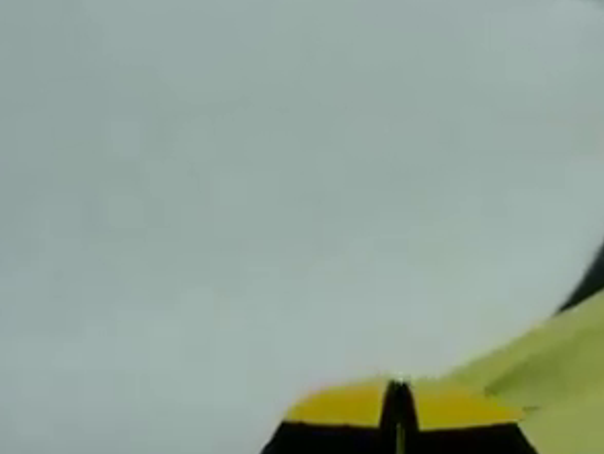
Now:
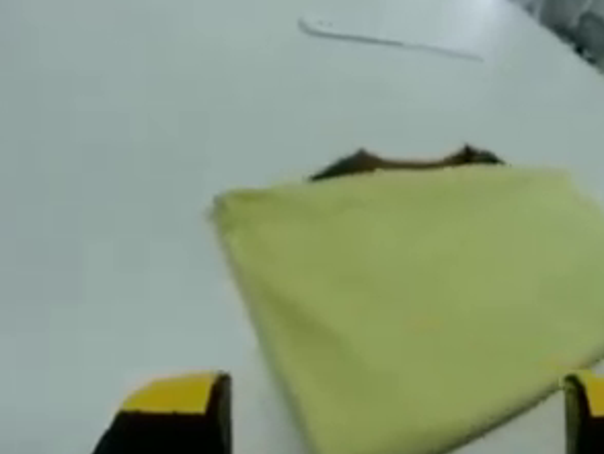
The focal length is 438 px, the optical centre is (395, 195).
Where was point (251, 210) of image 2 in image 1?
hidden
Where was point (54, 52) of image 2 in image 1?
[50, 49]
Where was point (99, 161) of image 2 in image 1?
[120, 301]
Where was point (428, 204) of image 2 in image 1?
out of view
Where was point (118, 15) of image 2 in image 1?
out of view
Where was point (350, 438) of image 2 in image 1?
out of view
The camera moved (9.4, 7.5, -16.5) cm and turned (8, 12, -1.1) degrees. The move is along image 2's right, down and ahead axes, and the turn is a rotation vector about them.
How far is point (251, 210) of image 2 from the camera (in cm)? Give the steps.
Match in image 1: hidden, so can't triangulate
Depth ≈ 27.5 cm
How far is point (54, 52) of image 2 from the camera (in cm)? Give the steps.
Match in image 1: (50, 49)
Lens distortion: too large to triangulate
Depth ≈ 32.8 cm
